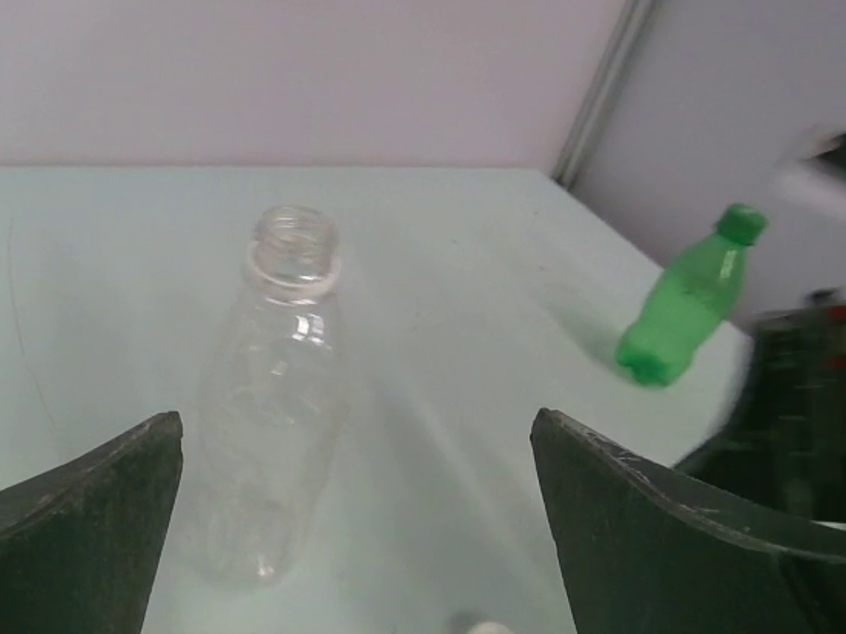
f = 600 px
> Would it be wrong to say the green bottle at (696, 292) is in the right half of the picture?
no
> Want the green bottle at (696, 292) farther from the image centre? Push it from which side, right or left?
left
